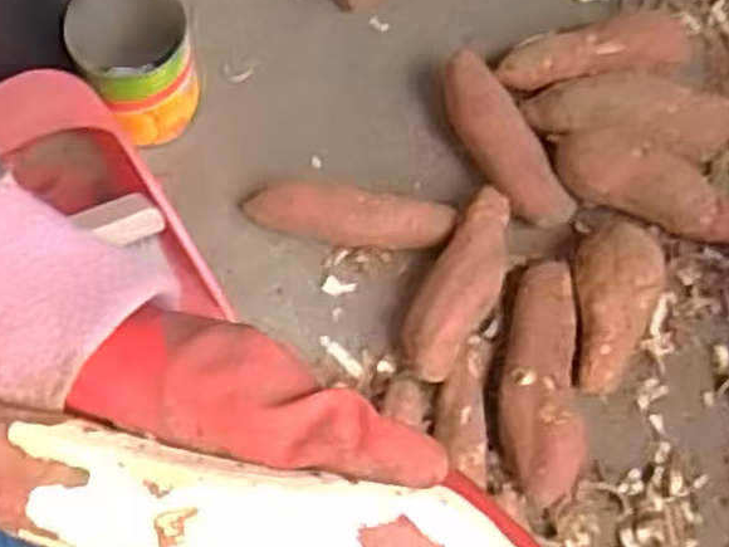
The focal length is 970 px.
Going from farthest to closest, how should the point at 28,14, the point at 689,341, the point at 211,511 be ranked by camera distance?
the point at 689,341
the point at 28,14
the point at 211,511

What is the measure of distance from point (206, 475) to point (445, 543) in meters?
0.075

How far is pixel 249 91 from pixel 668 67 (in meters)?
0.370

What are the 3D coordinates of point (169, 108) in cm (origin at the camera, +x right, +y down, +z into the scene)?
(-17.2, -14.5, 85.5)

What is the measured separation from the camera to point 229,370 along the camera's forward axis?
0.290 metres

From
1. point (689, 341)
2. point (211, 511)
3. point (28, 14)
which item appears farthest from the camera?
point (689, 341)

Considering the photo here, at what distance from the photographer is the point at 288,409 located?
0.941 ft

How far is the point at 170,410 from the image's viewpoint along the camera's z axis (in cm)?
28.6

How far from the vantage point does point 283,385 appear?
294 millimetres

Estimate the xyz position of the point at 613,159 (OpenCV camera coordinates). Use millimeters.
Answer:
(202, -92, 824)

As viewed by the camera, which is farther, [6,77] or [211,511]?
[6,77]

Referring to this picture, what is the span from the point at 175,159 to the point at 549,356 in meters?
0.380

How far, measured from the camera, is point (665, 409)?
816 mm

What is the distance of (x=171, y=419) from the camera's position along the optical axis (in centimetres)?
28.6

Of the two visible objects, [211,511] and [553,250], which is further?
[553,250]

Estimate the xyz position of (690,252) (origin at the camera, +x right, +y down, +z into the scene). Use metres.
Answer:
(0.278, -0.017, 0.868)

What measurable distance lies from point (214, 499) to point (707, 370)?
64.5 cm

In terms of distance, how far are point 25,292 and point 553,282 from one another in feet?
1.894

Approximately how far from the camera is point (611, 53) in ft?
2.886

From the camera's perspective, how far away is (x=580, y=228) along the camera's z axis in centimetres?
87.2

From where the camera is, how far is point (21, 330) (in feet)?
0.932

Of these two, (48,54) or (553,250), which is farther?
(553,250)

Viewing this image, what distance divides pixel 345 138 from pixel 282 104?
0.068 m
